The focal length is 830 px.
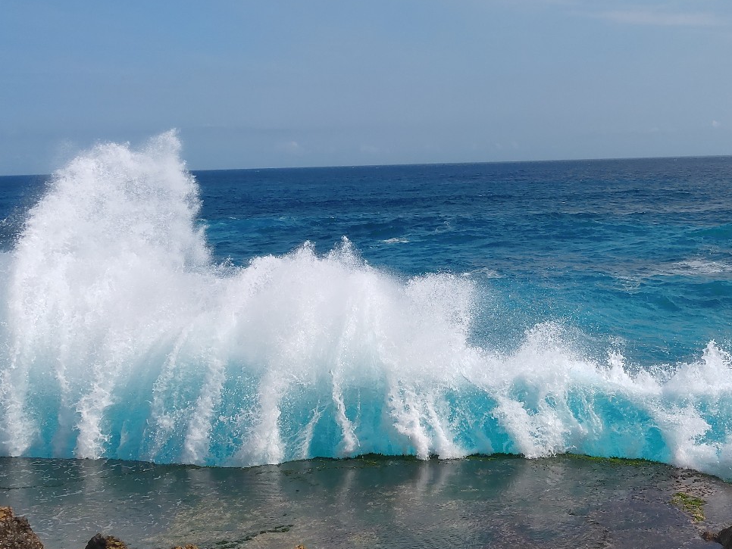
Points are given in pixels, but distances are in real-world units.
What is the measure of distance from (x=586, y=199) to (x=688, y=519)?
153 ft

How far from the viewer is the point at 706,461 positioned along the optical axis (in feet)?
35.0

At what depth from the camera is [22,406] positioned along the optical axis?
490 inches

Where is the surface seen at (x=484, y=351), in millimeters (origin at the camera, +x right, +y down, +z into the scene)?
(1882, 1179, 13224)

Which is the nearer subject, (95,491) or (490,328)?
(95,491)

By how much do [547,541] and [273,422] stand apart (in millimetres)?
4603

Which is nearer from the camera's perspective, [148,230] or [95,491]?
[95,491]

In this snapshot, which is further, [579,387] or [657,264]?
[657,264]

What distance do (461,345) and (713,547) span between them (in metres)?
5.50

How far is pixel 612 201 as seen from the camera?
5100 centimetres

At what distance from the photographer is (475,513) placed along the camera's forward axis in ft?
30.5

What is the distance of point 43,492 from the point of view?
10.4 meters

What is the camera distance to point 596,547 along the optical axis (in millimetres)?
8174

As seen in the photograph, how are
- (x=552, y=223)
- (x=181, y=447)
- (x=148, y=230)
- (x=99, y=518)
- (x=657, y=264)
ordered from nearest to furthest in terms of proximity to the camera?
(x=99, y=518)
(x=181, y=447)
(x=148, y=230)
(x=657, y=264)
(x=552, y=223)

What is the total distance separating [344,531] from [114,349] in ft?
18.7

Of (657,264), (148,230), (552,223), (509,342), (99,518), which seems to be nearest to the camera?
(99,518)

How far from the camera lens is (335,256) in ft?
53.0

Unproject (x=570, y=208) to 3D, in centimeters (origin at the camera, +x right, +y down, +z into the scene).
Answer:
(1160, -378, 4629)

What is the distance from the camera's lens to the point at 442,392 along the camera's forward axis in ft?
39.9

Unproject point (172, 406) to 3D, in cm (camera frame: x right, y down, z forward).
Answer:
(-274, 183, 1220)

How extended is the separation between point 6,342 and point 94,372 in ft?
5.17

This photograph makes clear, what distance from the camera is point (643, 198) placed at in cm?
5259

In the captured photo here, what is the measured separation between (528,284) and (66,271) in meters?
11.3
